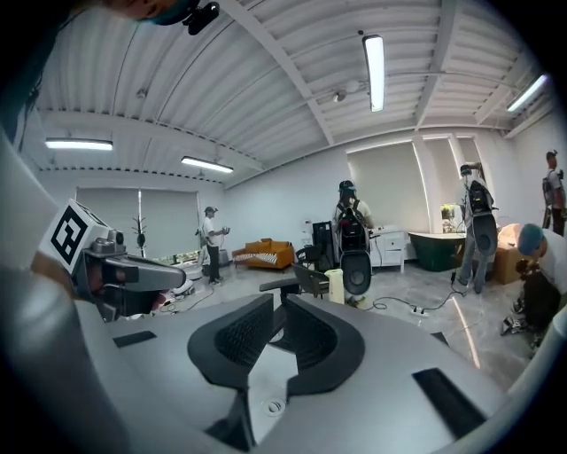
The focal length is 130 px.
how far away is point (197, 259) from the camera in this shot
140.2in
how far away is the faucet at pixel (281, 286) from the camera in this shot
12.2in
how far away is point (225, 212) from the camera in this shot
174.9in
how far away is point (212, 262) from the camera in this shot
106.1in
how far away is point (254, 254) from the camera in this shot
137.2in
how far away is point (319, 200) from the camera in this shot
116.3in
